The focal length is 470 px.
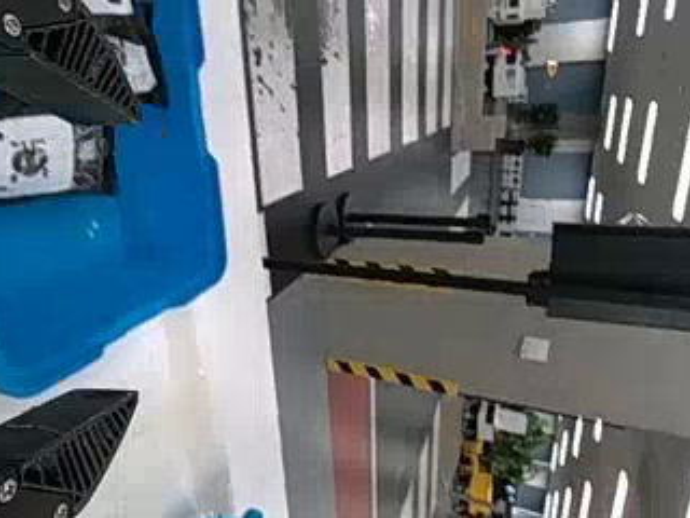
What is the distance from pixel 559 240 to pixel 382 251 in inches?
51.61

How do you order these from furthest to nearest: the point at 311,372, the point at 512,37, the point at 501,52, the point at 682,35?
the point at 512,37 → the point at 501,52 → the point at 682,35 → the point at 311,372

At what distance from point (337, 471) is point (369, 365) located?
3.340 ft

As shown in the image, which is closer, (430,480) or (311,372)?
(311,372)

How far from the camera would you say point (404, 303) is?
2.610 metres

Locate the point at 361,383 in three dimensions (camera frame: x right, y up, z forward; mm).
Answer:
(115, -946, 3583)

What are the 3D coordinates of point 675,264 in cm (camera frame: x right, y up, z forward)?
(99.7, -1.6, 148.3)

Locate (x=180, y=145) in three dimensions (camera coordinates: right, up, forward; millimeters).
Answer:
(-151, 104, 415)

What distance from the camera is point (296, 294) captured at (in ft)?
8.050

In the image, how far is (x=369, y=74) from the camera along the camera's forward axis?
3217mm

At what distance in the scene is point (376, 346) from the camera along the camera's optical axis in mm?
2753

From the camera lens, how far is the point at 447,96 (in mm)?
5840

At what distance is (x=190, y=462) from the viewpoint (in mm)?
549

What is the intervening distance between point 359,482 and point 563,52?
1070.6cm

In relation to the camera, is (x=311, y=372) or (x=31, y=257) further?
(x=311, y=372)

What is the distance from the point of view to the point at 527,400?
251.2cm

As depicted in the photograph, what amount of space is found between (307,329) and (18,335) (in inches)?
92.48

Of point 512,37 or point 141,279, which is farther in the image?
point 512,37

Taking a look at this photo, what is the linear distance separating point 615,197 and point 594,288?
8.564 metres

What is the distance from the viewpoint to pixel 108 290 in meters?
0.379

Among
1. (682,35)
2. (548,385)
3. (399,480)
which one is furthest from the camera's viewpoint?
(682,35)

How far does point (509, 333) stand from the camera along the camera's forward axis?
2444mm

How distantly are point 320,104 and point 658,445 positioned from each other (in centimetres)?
521.6
